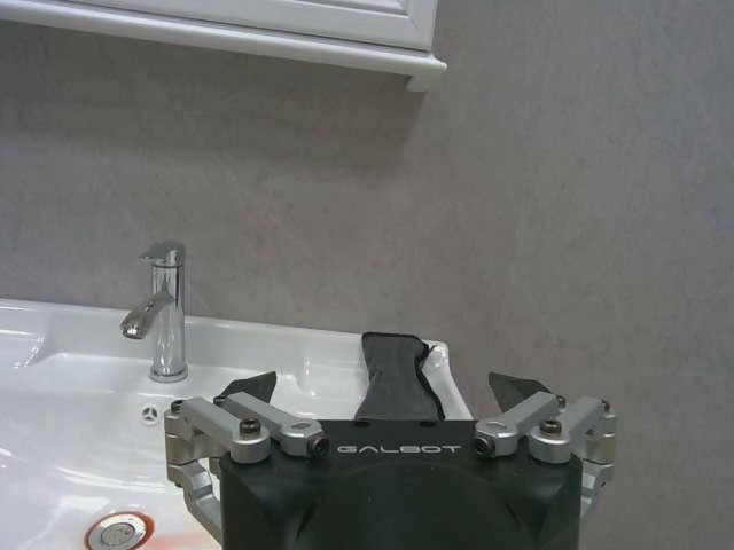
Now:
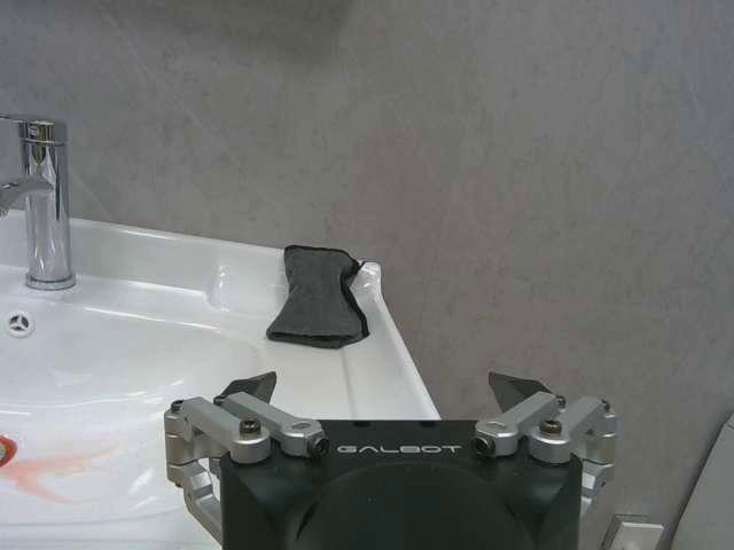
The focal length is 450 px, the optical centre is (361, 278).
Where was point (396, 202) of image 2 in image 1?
[458, 287]
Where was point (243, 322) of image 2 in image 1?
[331, 405]
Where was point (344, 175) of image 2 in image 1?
[411, 267]
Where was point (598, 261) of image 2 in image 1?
[654, 330]
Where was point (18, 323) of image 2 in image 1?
[149, 414]
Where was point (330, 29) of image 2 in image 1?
[395, 146]
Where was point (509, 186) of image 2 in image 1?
[563, 266]
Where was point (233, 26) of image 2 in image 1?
[313, 151]
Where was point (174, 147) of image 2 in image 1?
[266, 252]
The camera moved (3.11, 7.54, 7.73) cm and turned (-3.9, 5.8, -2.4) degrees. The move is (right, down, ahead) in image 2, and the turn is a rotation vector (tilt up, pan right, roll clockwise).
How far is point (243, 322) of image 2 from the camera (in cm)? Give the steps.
In image 1: (331, 405)
Lens distortion: small
With the camera's turn undone = (331, 405) rotated by (3.9, -5.8, 2.4) degrees = (281, 372)
Disparity in y = 372 - 322 = 50 px
Pixels from centre = 372 - 278 = 94 px
Depth = (focal length * move down - pixels from centre * move ahead) / disparity = (450 * 7.54 - 94 * 7.73) / 50 = (3393 - 726.62) / 50 = 2666.38 / 50 = 53.3 cm
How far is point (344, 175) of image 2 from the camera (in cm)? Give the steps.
In image 1: (411, 267)
Lens distortion: small
With the camera's turn undone = (411, 267) rotated by (3.9, -5.8, 2.4) degrees = (366, 238)
Disparity in y = 238 - 175 = 63 px
Pixels from centre = 238 - 278 = -40 px
Depth = (focal length * move down - pixels from centre * move ahead) / disparity = (450 * 7.54 - (-40) * 7.73) / 63 = (3393 - (-309.2)) / 63 = 3702.2 / 63 = 58.8 cm
